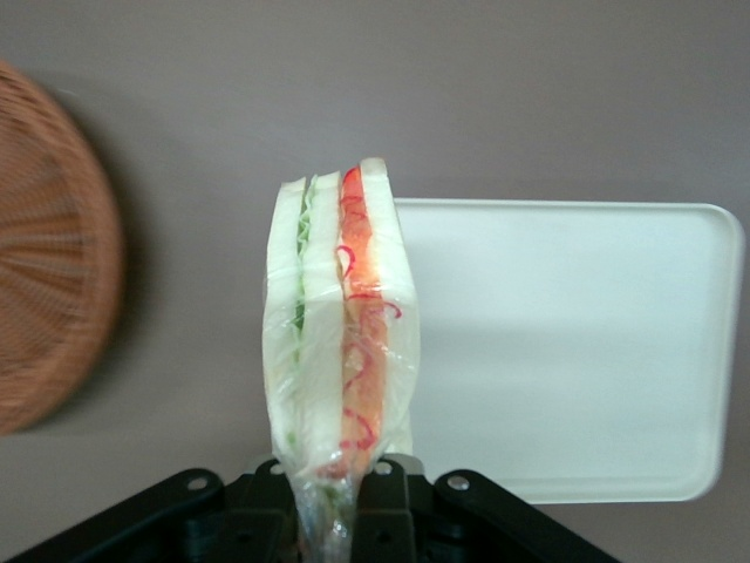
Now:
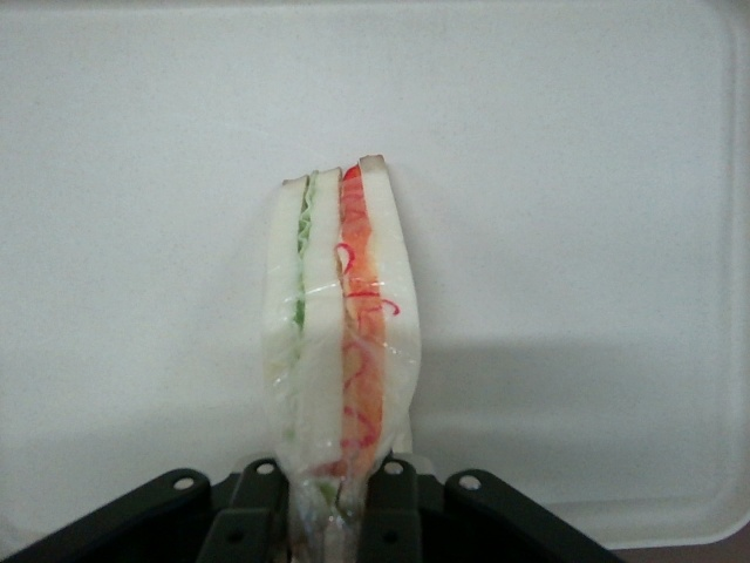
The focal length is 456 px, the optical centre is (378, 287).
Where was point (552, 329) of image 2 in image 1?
[608, 386]
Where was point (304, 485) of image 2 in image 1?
moved
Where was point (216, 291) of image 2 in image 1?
[432, 358]
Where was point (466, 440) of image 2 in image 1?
[558, 442]
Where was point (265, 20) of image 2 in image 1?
[471, 216]
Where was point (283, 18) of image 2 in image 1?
[480, 216]
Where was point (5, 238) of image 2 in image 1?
hidden
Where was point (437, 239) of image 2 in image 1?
[552, 336]
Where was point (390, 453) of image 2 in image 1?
on the gripper
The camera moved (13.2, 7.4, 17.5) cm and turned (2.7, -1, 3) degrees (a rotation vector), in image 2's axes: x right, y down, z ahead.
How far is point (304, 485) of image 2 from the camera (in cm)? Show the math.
Same point in image 1: it moved, so can't triangulate
Estimated depth ≈ 11.2 cm
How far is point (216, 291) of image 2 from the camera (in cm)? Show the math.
Same point in image 1: (432, 358)
Lens distortion: small
With the camera's turn undone = (432, 358) rotated by (-2.7, 1, -3) degrees = (445, 377)
Disparity in x = 445 − 216 = 229 px
Pixels from centre = 445 − 378 = 67 px
Depth = (focal length × move right − pixels from centre × move ahead) ÷ disparity = (456 × 13.2 − 67 × 17.5) ÷ 229 = (6019.2 − 1172.5) ÷ 229 = 4846.7 ÷ 229 = 21.2 cm
